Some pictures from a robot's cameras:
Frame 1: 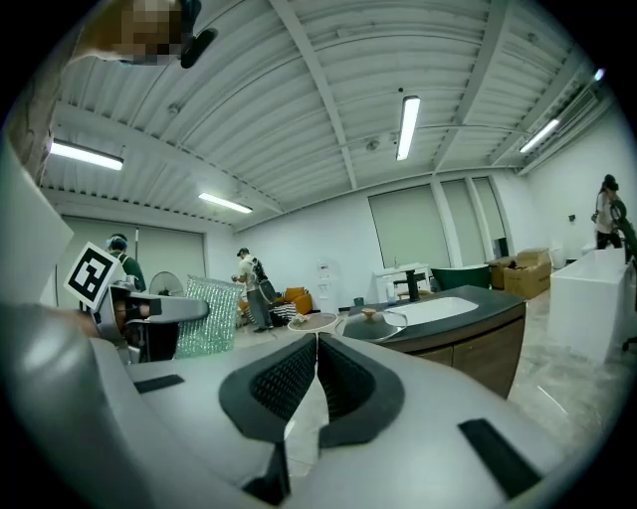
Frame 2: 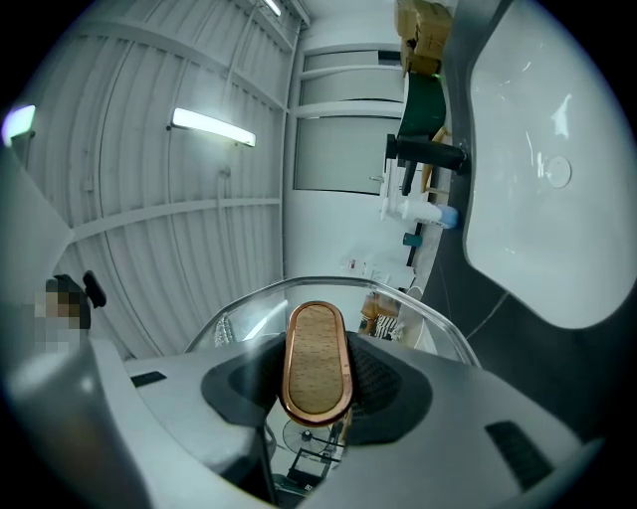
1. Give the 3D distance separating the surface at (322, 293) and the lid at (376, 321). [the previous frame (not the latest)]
8.4 feet
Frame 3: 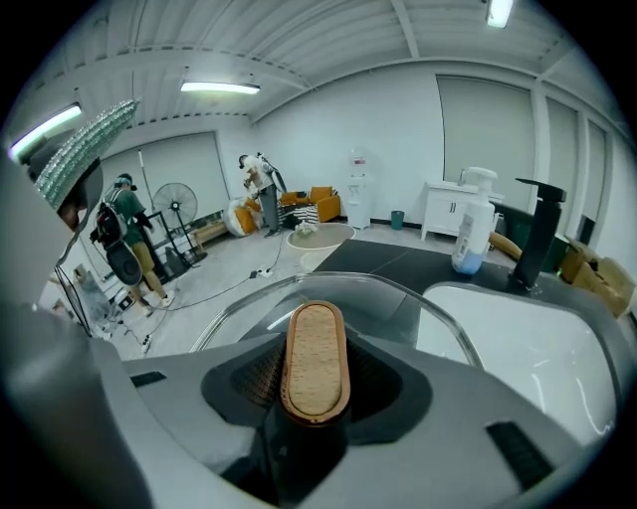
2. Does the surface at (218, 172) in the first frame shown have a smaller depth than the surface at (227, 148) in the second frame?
no
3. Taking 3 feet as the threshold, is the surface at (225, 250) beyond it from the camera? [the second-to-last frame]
yes
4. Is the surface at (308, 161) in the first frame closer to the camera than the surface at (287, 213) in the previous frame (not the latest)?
yes
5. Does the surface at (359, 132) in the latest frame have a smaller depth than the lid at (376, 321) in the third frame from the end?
no
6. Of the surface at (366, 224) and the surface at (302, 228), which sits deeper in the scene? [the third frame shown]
the surface at (366, 224)
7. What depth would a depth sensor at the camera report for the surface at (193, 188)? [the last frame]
8.4 feet
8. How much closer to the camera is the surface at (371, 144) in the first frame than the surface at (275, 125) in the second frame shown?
2.0 feet
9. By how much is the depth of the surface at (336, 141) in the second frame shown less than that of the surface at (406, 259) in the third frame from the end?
2.2 feet
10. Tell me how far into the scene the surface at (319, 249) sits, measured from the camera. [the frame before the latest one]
10.1 feet
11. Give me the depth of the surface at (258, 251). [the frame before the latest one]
9.1 feet
